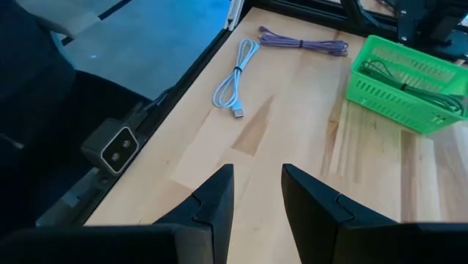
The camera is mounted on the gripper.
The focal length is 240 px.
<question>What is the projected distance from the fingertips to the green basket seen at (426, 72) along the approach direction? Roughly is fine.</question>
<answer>28 centimeters.</answer>
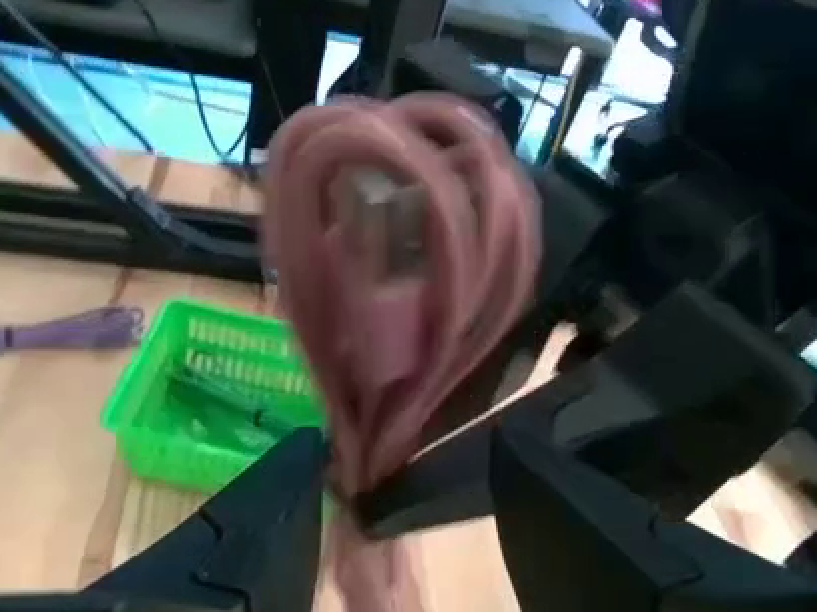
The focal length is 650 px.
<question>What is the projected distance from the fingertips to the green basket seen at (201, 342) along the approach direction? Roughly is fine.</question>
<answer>31 centimeters.</answer>
